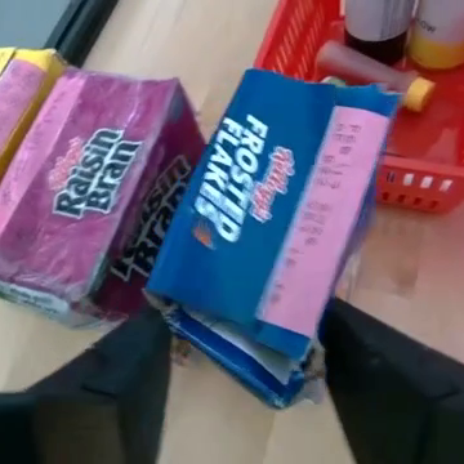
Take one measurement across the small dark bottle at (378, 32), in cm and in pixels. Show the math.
Physical size ≈ 3.1 cm
Edge pixels: (346, 32), (406, 32)
Size in pixels = 406 - 346 = 60 px
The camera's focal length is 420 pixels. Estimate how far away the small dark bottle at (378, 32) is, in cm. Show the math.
Depth = focal length × physical size / size in pixels = 420 × 3.1 / 60 = 21.7 cm
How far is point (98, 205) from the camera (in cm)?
10.8
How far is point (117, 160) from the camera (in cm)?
11.2
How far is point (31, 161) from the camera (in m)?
0.12
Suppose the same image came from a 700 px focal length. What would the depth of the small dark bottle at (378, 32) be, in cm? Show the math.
Depth = focal length × physical size / size in pixels = 700 × 3.1 / 60 = 36.2 cm
